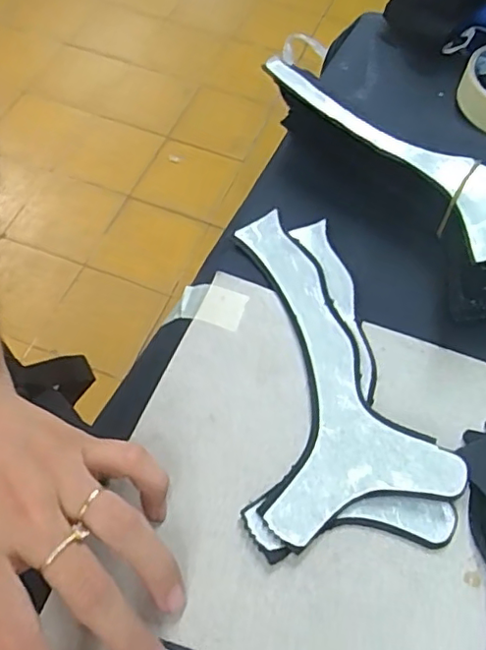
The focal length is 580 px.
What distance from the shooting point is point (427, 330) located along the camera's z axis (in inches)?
12.40

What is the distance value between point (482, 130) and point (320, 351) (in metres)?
0.224

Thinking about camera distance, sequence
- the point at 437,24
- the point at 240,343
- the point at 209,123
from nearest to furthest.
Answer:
the point at 240,343 < the point at 437,24 < the point at 209,123

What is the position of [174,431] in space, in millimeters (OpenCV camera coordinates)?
(-34, 53, 294)

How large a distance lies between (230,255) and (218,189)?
101.9cm

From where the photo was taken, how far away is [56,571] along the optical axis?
231mm

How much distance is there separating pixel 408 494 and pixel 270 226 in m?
0.170

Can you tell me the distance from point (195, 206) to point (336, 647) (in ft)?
3.724

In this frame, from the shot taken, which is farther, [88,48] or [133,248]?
[88,48]

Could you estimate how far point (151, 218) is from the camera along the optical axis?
4.220ft

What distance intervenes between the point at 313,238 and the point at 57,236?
3.430ft

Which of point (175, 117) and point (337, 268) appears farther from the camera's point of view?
point (175, 117)

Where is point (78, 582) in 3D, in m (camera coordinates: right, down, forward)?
(-0.063, 0.099, 0.230)

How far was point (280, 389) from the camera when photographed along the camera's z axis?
11.97 inches

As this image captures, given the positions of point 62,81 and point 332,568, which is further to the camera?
point 62,81

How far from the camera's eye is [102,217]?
128.7 cm

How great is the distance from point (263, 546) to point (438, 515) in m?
0.083

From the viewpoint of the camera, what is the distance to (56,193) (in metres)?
1.329

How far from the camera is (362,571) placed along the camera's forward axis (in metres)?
0.264

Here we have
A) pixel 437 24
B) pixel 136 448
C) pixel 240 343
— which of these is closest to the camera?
pixel 136 448

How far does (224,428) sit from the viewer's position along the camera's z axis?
29.5 centimetres

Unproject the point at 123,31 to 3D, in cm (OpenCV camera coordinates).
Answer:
(-31.8, -78.2, 154.8)

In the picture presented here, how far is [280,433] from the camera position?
29.3cm
